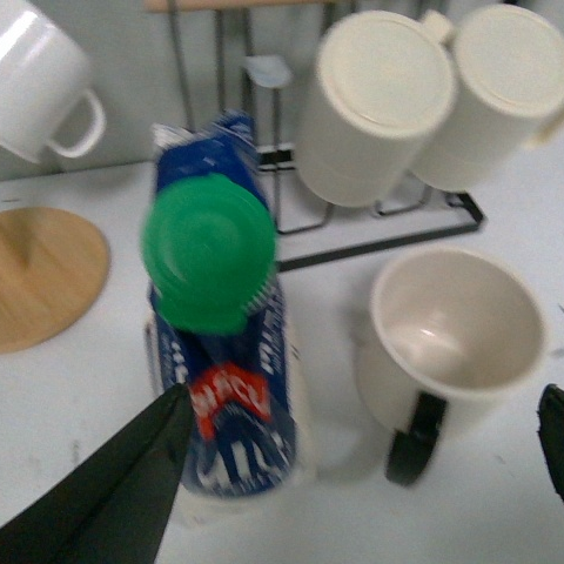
(1) With the camera turned upside down around its lens axis, which side of the small white mug located at <14, 71> would the green cap located at <207, 253> be on, left or right?
Solution: Left.
(2) Would the small white mug located at <14, 71> need a longer hook than the green cap located at <207, 253> to pull it in to the camera?
Solution: Yes.
(3) In a Ken Burns effect going from the green cap located at <207, 253> to the small white mug located at <14, 71>, does the view drift right or left?
Solution: Left.
(4) If this were one lens of a stereo pair, which would show the larger disparity between left and right images: the small white mug located at <14, 71> or the green cap located at <207, 253>?
Solution: The green cap.
(5) If the photo is rotated 90 degrees clockwise, which ends up farther left: the green cap located at <207, 253> or the small white mug located at <14, 71>?
Solution: The green cap.
(6) Sorting the green cap located at <207, 253> and the small white mug located at <14, 71> by pixel row counted from the top, largest first, which ends up first in the list: the green cap located at <207, 253> or the small white mug located at <14, 71>?
Solution: The green cap.
